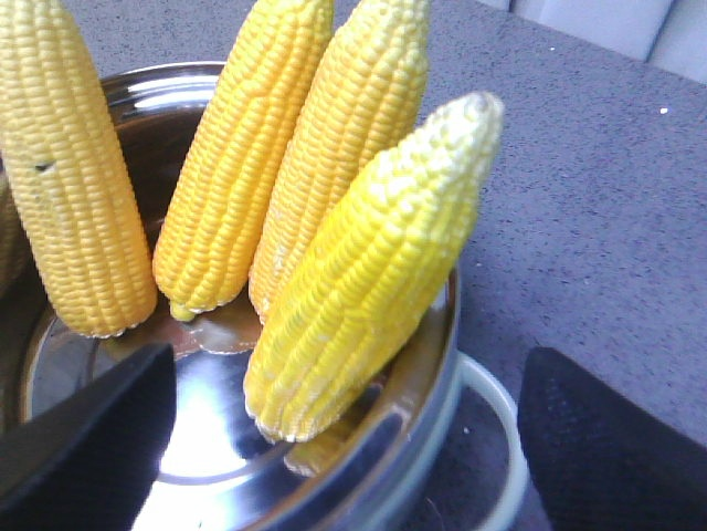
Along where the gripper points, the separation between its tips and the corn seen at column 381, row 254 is 45 mm.
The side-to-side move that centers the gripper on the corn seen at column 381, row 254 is 7 mm right.
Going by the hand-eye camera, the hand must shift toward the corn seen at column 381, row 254 up.
